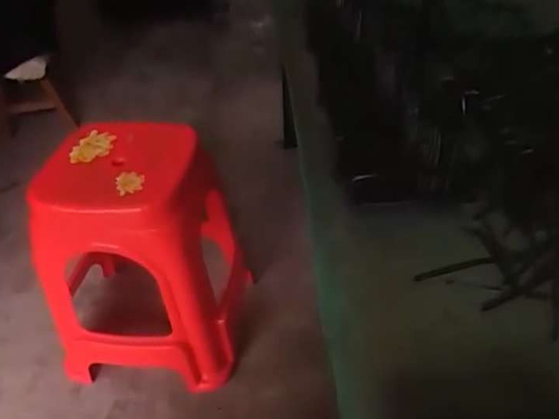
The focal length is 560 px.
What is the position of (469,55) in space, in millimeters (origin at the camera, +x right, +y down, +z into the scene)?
(324, -262, 947)

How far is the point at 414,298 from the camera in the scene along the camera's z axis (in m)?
0.609

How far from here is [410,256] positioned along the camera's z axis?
633 millimetres

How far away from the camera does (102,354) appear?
3.848 feet

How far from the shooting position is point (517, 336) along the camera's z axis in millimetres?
558

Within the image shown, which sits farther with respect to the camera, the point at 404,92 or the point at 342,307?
the point at 404,92

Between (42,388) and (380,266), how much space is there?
0.989 metres

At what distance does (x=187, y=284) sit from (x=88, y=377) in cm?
33.7

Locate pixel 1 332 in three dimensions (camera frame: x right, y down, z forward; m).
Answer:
(-0.689, 0.306, 1.385)

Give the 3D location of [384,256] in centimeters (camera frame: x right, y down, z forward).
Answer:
(12.1, 5.4, 64.0)

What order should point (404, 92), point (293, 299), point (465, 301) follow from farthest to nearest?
point (293, 299) > point (404, 92) > point (465, 301)

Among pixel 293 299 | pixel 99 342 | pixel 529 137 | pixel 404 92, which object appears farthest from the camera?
pixel 293 299

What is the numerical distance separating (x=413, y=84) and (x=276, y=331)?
0.732 metres

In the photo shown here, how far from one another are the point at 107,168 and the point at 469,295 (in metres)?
0.761

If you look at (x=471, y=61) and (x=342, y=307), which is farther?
(x=471, y=61)

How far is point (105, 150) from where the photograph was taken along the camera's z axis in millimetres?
1135

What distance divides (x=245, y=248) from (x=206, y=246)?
128 mm

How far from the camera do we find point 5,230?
169.3 centimetres

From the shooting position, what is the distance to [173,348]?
3.783 ft

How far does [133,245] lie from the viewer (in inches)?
39.48

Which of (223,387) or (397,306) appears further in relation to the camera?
(223,387)

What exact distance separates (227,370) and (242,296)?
0.268 metres

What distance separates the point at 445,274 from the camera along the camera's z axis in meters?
0.623
